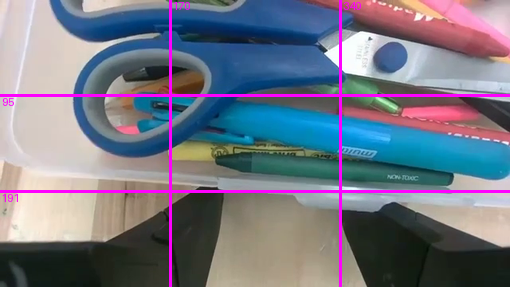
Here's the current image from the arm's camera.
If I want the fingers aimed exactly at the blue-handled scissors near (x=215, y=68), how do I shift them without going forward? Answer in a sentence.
Shift it 21mm left and 51mm up.
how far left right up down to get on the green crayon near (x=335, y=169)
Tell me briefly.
Roughly 15mm right and 19mm up.
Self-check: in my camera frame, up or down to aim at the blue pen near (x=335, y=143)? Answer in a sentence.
The gripper should go up.
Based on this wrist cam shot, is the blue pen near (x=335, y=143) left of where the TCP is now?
no
